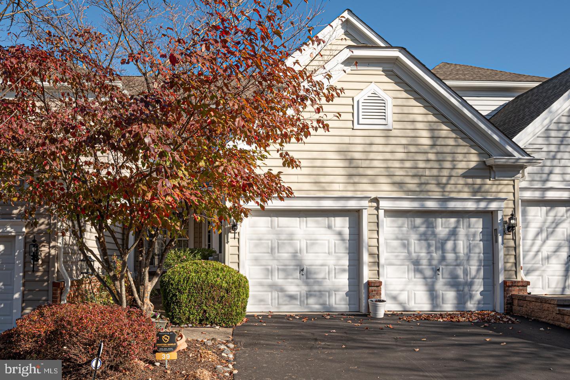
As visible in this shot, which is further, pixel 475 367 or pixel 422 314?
pixel 422 314

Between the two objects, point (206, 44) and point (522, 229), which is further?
point (522, 229)

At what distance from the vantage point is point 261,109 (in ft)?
22.6

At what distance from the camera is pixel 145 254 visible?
25.7ft

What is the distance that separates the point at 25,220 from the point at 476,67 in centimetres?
1732

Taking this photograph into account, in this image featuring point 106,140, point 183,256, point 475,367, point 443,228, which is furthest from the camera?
point 183,256

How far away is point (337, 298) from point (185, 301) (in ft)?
11.8

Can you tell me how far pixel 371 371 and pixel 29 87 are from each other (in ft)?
21.5

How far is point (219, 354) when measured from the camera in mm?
7293

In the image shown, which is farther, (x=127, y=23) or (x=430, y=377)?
(x=127, y=23)

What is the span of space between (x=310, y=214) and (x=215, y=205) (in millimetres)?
4420

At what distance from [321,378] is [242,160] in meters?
3.22

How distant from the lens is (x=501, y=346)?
8164 mm

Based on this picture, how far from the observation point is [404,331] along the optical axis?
9125 millimetres

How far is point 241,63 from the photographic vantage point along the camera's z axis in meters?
6.26

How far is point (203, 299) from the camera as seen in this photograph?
918 cm

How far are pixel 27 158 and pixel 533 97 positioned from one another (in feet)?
44.1

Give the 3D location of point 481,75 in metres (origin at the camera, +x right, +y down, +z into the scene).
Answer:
(7.28, -4.24, 17.75)

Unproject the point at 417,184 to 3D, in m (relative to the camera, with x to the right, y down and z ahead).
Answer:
(3.12, -0.13, 11.23)

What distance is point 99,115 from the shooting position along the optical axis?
20.3 feet

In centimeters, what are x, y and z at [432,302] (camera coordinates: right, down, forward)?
(343, 261, 1112)

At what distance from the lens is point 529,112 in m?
13.3

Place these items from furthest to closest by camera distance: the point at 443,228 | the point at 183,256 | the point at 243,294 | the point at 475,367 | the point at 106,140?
the point at 183,256 > the point at 443,228 > the point at 243,294 > the point at 475,367 > the point at 106,140
